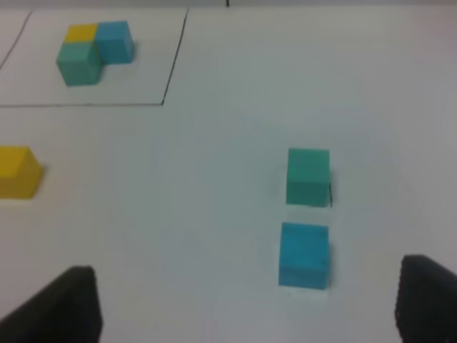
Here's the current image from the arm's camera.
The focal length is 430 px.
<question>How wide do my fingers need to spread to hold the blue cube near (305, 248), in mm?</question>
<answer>39</answer>
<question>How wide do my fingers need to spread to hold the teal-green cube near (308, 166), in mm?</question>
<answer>38</answer>
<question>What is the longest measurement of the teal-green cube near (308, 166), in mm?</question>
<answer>55</answer>
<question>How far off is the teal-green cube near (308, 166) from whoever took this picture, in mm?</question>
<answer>404</answer>
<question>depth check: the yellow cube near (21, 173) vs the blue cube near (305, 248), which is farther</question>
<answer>yellow cube</answer>
